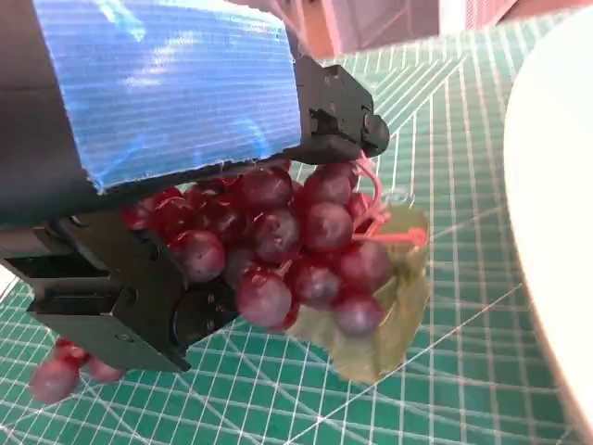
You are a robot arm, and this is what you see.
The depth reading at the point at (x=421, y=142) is 214 mm.
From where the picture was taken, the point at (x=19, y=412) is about 168 mm away.
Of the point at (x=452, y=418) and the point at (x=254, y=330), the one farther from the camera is the point at (x=254, y=330).
